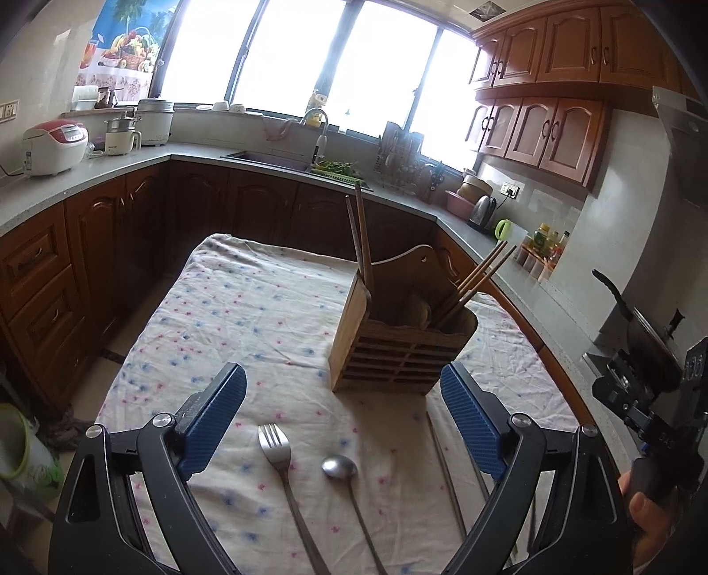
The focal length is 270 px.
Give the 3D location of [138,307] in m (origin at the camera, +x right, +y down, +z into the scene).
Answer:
(-1.042, 0.089, 1.131)

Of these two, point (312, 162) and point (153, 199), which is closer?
point (153, 199)

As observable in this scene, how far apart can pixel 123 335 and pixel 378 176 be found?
1662 mm

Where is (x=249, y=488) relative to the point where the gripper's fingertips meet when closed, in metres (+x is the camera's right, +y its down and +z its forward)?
(-0.082, 0.144, 0.059)

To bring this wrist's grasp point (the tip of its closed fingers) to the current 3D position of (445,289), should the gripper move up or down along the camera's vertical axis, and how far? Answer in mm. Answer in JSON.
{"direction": "up", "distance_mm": 37}

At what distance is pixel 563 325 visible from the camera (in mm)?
634

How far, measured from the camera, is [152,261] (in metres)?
1.232

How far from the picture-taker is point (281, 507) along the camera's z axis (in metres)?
0.183

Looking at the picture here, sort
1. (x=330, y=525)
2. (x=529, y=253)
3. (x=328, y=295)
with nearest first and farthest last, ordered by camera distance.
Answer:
(x=330, y=525) < (x=328, y=295) < (x=529, y=253)

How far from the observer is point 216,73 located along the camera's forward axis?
137.9cm

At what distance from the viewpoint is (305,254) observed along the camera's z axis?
0.586m

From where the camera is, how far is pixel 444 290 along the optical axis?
33.2 centimetres

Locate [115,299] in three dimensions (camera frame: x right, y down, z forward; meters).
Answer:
(-1.008, 0.039, 0.919)

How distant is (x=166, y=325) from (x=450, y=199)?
68.60 inches

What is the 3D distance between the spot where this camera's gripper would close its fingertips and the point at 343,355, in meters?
0.175

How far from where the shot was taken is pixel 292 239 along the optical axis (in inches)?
53.52

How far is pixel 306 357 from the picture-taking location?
35.3 centimetres

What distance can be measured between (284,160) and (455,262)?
119.0cm

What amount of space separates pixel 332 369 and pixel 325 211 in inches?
41.88

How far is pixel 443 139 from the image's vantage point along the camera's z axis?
173.5 cm

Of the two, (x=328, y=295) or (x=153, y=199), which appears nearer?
(x=328, y=295)

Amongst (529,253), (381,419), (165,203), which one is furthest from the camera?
(165,203)

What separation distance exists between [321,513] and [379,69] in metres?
2.208

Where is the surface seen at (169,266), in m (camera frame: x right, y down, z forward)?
(-1.005, -0.138, 1.382)

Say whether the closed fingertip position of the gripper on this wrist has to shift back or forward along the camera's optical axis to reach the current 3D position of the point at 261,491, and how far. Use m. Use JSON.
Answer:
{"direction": "forward", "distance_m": 0.060}

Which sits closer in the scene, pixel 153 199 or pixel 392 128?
pixel 153 199

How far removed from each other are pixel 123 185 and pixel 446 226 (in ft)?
4.725
